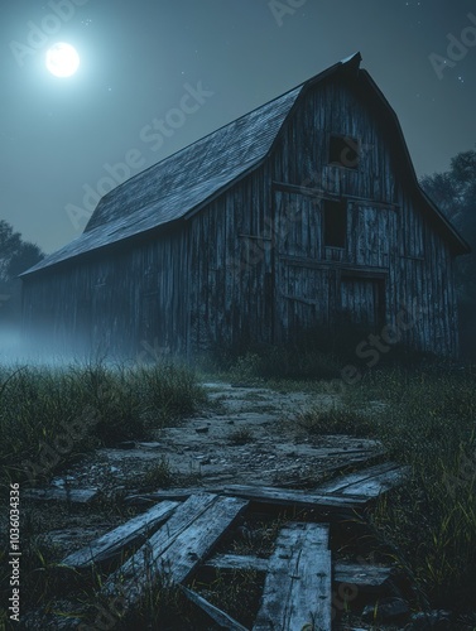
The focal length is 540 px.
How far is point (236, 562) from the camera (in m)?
2.275
